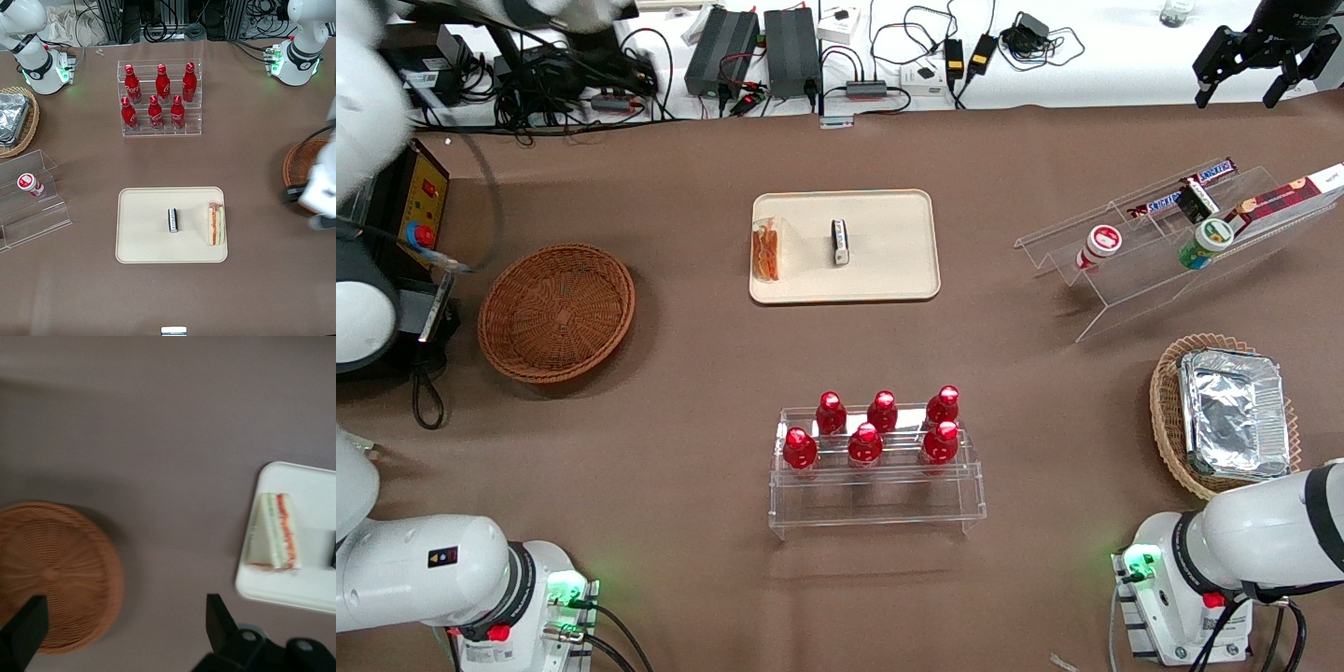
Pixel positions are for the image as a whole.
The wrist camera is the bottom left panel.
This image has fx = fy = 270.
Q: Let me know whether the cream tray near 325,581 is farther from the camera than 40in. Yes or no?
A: No.
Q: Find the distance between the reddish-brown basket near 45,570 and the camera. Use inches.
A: 20.6in.
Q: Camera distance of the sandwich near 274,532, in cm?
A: 44.5cm.
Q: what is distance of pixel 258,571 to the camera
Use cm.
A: 52.3cm.
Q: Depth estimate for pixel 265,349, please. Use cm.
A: 47.8cm.
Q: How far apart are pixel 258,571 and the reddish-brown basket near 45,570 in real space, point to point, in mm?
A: 413mm.
